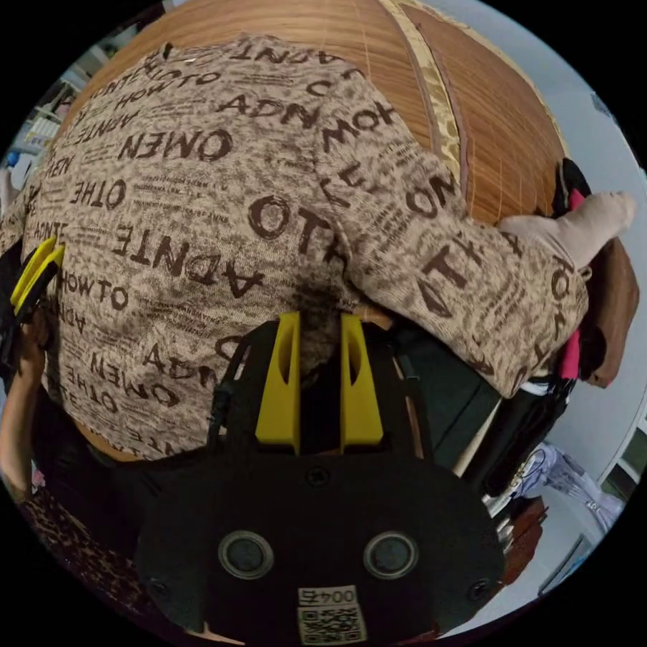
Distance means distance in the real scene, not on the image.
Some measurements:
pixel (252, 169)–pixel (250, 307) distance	12.9 centimeters
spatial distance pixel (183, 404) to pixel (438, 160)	38.8 centimeters
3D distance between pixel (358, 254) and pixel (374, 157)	11.4 centimeters
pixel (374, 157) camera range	15.0 centimeters
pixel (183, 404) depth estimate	19.2 centimeters
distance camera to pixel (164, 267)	15.5 centimeters
